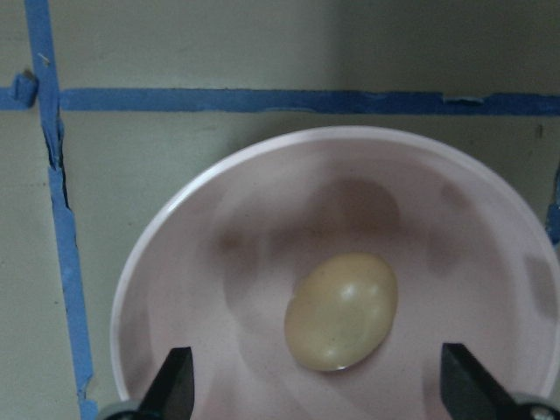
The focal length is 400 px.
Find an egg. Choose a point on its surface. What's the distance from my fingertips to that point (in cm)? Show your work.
Where the fingertips would meet: pixel (313, 356), depth ≈ 16.0 cm
Egg: pixel (341, 311), depth ≈ 16.6 cm
Forward = object depth - fingertip depth = 16.6 - 16.0 = 0.6 cm
Right of the fingertips ≈ 1.2 cm
Down from the fingertips ≈ -1.7 cm
Total distance = √(forward² + right² + down²) = √(0.6² + 1.2² + (-1.7)²) = 2.2 cm
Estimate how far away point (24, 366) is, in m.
0.211
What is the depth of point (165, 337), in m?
0.159
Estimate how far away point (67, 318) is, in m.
0.205
